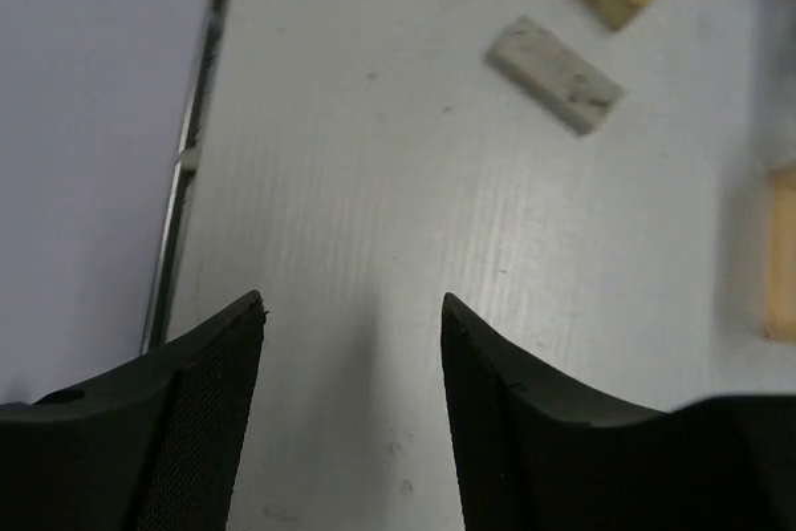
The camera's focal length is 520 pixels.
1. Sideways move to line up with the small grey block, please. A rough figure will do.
Right: 7 centimetres.
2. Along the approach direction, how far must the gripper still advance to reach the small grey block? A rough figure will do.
Around 11 centimetres.
